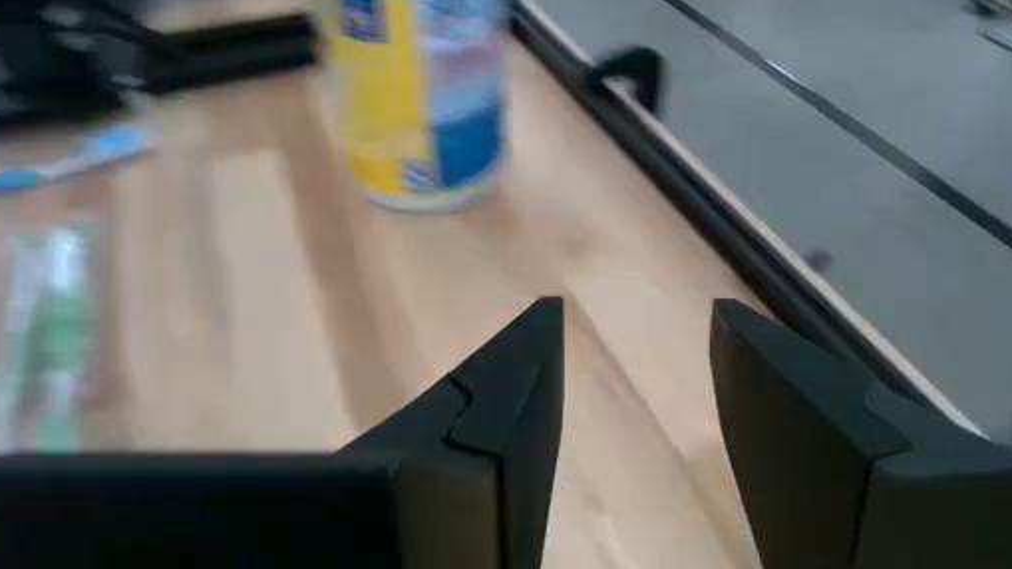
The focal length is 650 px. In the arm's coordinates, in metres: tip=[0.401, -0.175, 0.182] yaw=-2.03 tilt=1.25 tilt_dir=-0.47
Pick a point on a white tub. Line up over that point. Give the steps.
White tub: pixel (410, 24)
Where the gripper would land: below the image
Gap right in the image ≈ -0.093 m
Gap up in the image ≈ 0.241 m
Image right, in the arm's axes = (cos(yaw), sin(yaw)) = (cos(-2.03), sin(-2.03)) = (-0.443, -0.896)
Image up, in the arm's axes = (-sin(yaw), cos(yaw)) = (0.896, -0.443)
Move = gap right · image right + gap up · image up = -0.093 · (-0.443, -0.896) + 0.241 · (0.896, -0.443) = (0.257, -0.023) m
Goal = tip + move = (0.401, -0.175) + (0.257, -0.023) = (0.658, -0.198) m
Distance to move = √(0.257² + (-0.023)²) = 0.258 m
Lined up before the move (within 0.02 m)? 0.258 ≥ 0.02, so no
